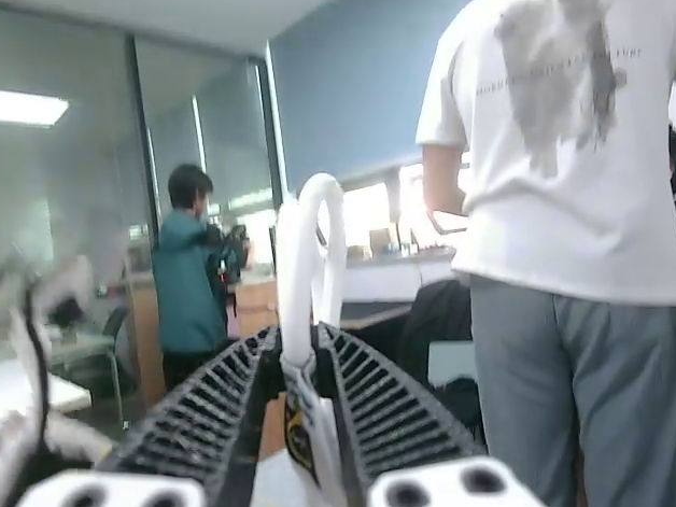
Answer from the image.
Find the depth of the surface at <76, 159>.
Answer: Somewhere near 2904mm.
Find the depth of the surface at <296, 99>.
Answer: Somewhere near 3225mm.
Find the depth of the surface at <196, 460>.
Answer: Somewhere near 83mm.
Find the depth of the surface at <613, 394>.
Answer: Somewhere near 746mm.
